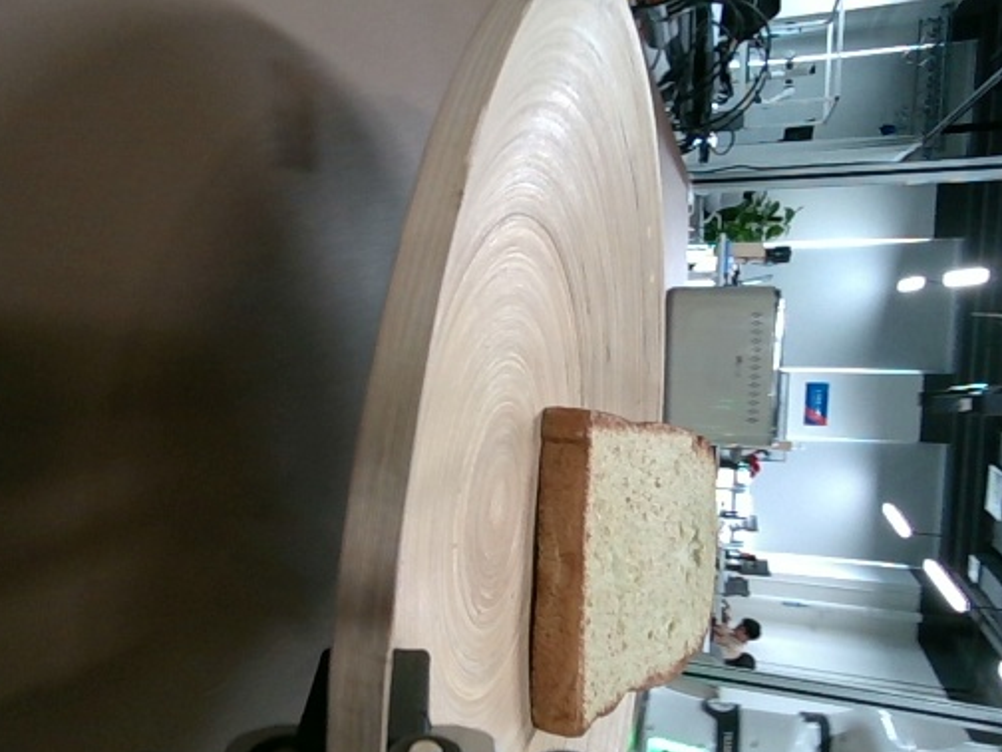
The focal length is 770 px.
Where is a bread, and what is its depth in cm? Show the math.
Location: (627, 504)
Edges: (619, 701), (631, 423)
Size in pixels = sqrt((631 - 619)^2 + (701 - 423)^2) = 278 px
Actual size: about 10.0 cm
Distance from the camera = focal length * actual size / size in pixels = 770 * 10.0 / 278 = 27.7 cm
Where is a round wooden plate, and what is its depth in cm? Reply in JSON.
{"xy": [525, 303], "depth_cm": 22.9}
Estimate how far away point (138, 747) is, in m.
0.169
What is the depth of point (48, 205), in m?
0.142
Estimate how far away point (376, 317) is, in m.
0.272
